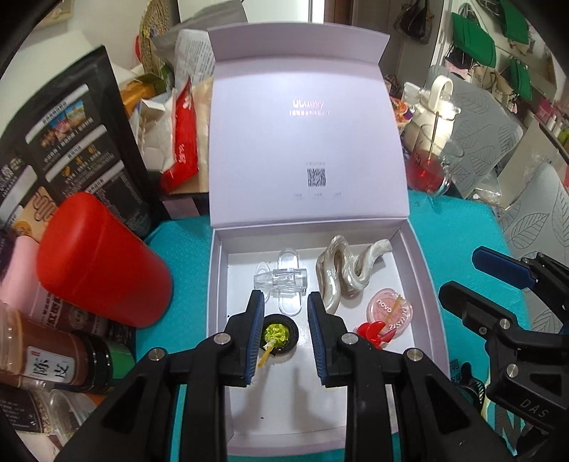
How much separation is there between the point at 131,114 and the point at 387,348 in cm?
46.2

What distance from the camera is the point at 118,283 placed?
15.4 cm

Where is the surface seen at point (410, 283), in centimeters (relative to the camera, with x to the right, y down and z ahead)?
(14.9, 5.1, 22.2)

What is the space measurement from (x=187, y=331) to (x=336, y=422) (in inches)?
7.57

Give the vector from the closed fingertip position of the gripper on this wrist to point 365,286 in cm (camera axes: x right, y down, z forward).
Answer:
(8.3, 1.2, 7.6)

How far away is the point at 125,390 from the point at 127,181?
0.228 metres

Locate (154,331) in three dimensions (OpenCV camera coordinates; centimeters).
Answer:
(-15.6, 11.0, 21.4)

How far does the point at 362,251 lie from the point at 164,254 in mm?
258

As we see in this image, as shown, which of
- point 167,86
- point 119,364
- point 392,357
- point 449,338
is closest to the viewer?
point 392,357

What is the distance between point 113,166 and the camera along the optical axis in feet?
0.561

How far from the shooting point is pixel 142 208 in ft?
0.761

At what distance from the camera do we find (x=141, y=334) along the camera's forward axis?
0.210m

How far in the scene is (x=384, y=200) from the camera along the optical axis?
0.719 ft

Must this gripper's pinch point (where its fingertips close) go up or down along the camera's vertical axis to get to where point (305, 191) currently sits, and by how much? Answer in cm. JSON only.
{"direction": "up", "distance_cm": 8.5}

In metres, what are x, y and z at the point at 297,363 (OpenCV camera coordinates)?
(0.015, 0.127, 0.199)

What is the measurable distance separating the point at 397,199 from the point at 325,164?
0.092 metres

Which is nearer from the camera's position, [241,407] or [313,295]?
[313,295]

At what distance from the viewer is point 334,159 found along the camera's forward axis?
214 mm

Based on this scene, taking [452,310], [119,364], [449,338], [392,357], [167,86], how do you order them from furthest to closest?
[167,86] > [449,338] > [119,364] > [452,310] > [392,357]

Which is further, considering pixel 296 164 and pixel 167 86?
pixel 167 86

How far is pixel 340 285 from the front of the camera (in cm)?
22.0

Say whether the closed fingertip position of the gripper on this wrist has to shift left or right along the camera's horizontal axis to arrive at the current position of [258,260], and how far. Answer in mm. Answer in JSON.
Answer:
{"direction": "left", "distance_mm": 30}

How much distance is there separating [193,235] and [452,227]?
394 mm

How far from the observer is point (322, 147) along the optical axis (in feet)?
0.698

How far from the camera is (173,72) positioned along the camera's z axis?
304 millimetres

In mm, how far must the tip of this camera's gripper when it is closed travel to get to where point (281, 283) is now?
112

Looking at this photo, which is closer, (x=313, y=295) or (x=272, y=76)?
(x=313, y=295)
